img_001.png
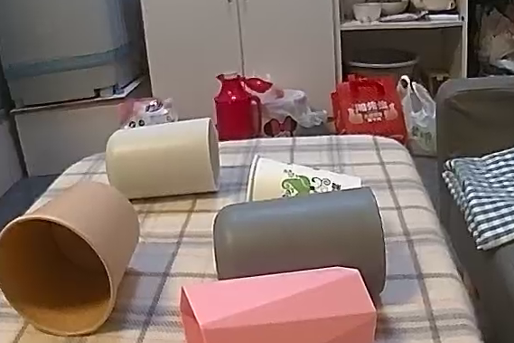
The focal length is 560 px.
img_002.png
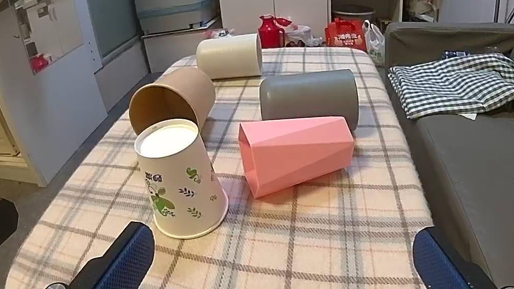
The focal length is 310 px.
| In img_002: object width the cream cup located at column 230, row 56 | 0.070 meters |
